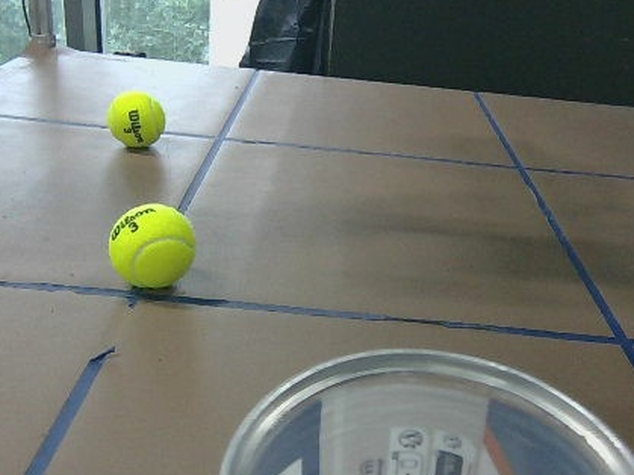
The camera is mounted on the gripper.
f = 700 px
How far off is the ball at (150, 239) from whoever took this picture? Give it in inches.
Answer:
21.4 in from the camera.
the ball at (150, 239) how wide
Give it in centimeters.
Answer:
6.5 cm or so.
